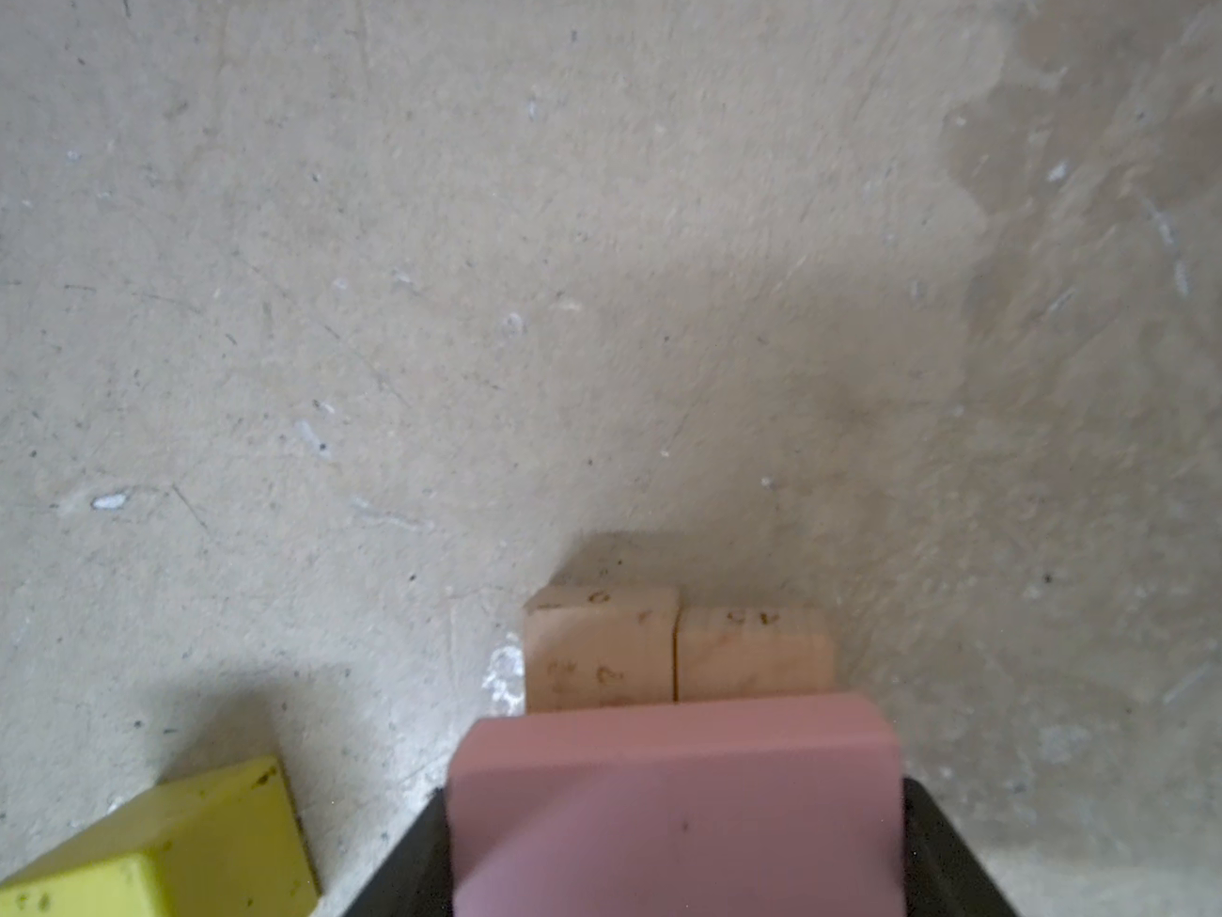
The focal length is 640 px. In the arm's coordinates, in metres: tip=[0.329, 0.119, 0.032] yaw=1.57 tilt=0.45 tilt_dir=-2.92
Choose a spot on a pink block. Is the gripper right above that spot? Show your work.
Pink block: pixel (674, 841)
Spot straight below the gripper: (658, 828)
Error right in the picture ≈ 0.003 m
Error up in the picture ≈ 0.007 m (measured parallel to the ground, though from here the point appears below the landing spot)
Picture right, in the arm's axes = (cos(yaw), sin(yaw)) = (cos(1.57), sin(1.57)) = (0.001, 1.000)
Picture up, in the arm's axes = (-sin(yaw), cos(yaw)) = (-1.000, 0.001)
Move = error right * picture right + error up * picture up = 0.003 * (0.001, 1.000) + 0.007 * (-1.000, 0.001) = (-0.007, 0.003) m
New position = tip + move = (0.329, 0.119) + (-0.007, 0.003) = (0.322, 0.122) m
Length of the move = sqrt((-0.007)^2 + 0.003^2) = 0.008 m
Lined up (within 0.02 m)? 0.008 < 0.02, so yes
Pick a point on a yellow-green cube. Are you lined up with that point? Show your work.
Yellow-green cube: pixel (157, 888)
Spot straight below the gripper: (658, 828)
Error right in the picture ≈ -0.076 m
Error up in the picture ≈ -0.009 m
Picture right, in the arm's axes = (cos(yaw), sin(yaw)) = (cos(1.57), sin(1.57)) = (0.001, 1.000)
Picture up, in the arm's axes = (-sin(yaw), cos(yaw)) = (-1.000, 0.001)
Move = error right * picture right + error up * picture up = -0.076 * (0.001, 1.000) + (-0.009) * (-1.000, 0.001) = (0.009, -0.076) m
New position = tip + move = (0.329, 0.119) + (0.009, -0.076) = (0.338, 0.043) m
Length of the move = sqrt(0.009^2 + (-0.076)^2) = 0.077 m
Lined up (within 0.02 m)? 0.077 >= 0.02, so no
